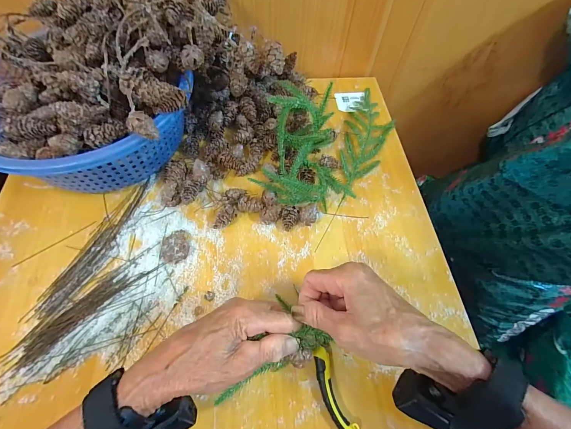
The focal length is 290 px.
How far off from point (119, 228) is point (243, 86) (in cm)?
25.0

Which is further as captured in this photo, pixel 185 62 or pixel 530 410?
pixel 185 62

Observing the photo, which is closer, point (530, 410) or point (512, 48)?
point (530, 410)

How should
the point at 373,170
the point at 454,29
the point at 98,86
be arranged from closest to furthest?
the point at 98,86 → the point at 373,170 → the point at 454,29

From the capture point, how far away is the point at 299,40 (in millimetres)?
493

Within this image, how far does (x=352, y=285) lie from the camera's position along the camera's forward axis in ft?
0.748

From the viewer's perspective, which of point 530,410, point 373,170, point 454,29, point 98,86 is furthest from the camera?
point 454,29

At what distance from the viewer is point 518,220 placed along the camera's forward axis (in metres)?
0.465

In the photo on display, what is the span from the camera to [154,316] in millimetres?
327

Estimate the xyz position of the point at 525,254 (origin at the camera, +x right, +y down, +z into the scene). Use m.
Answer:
(0.386, 0.064, 0.457)

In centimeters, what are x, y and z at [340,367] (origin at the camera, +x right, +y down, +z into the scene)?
(5.9, 16.6, 31.2)

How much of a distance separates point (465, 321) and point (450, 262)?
25.7 cm

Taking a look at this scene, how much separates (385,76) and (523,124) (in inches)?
13.07

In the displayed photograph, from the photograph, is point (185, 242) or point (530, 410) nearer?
point (530, 410)

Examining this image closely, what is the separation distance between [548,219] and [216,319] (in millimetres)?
504

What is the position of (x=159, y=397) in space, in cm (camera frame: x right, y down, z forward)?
(-9.0, 13.1, 20.6)

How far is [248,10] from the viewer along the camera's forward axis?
0.445 metres

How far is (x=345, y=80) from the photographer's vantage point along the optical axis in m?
0.547

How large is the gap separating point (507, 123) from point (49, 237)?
0.918m

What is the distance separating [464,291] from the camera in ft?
1.881

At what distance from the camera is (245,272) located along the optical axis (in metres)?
0.357

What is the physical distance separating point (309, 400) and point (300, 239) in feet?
0.590

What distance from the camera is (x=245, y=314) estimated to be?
236mm
